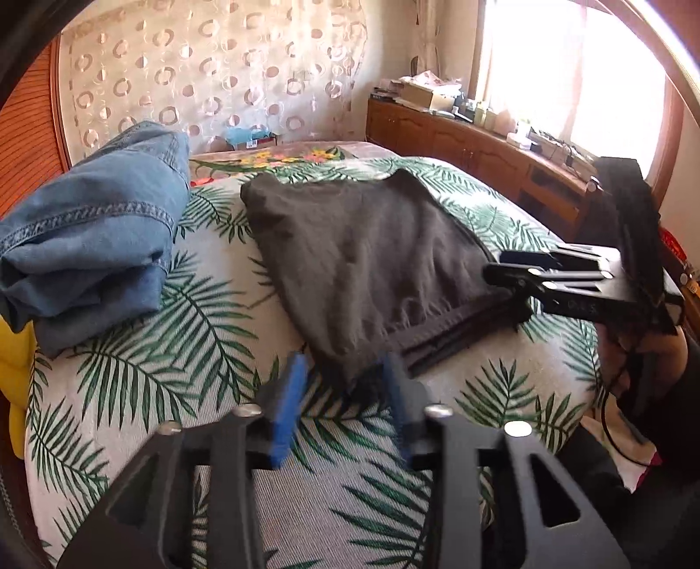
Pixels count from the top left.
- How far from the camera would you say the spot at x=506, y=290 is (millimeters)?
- 194mm
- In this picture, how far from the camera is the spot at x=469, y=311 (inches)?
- 7.1in
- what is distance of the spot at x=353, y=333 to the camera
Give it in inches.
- 6.2in
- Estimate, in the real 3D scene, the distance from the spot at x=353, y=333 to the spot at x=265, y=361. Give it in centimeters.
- 5.8cm
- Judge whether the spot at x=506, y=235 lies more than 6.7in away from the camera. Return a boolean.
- True
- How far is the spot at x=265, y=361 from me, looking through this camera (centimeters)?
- 16.2cm
